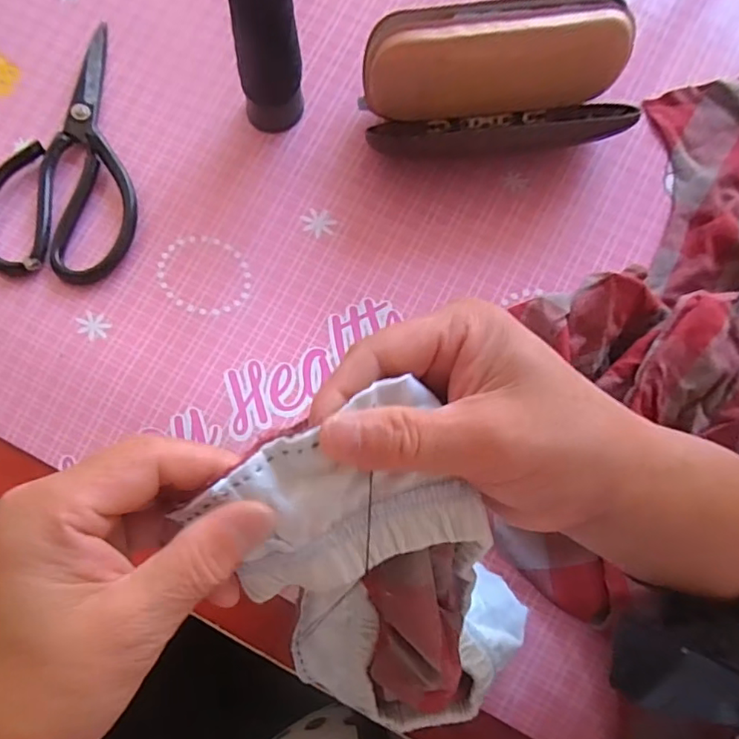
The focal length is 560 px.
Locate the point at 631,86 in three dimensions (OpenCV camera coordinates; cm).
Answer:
(16.5, -17.8, 43.1)

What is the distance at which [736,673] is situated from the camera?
0.223 m

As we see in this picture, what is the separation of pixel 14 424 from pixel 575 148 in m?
0.406

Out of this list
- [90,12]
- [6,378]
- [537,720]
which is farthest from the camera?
[90,12]

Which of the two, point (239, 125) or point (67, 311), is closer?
point (67, 311)

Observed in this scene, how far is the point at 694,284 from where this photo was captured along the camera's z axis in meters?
0.388

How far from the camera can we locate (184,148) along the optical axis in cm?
40.3

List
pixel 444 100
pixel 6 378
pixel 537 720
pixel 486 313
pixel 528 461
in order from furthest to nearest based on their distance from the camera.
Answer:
pixel 444 100, pixel 6 378, pixel 537 720, pixel 486 313, pixel 528 461

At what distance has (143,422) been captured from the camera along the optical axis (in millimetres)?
335

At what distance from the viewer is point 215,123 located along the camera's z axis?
1.341ft

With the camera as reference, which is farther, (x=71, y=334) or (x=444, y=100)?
(x=444, y=100)

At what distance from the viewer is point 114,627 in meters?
0.146

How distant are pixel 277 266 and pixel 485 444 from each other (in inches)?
9.38

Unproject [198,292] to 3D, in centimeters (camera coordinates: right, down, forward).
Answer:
(-11.5, -4.9, 36.9)

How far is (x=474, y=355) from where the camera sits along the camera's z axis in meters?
0.200

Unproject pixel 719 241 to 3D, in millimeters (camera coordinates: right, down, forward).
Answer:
(207, -72, 393)

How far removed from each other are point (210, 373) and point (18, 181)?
19.9 centimetres

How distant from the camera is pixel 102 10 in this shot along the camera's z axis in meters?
0.431

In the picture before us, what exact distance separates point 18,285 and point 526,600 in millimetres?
379

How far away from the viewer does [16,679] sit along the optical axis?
0.444 feet

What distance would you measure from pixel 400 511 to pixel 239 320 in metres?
0.211

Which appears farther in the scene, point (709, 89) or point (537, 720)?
point (709, 89)

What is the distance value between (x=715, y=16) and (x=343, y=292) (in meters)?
0.310
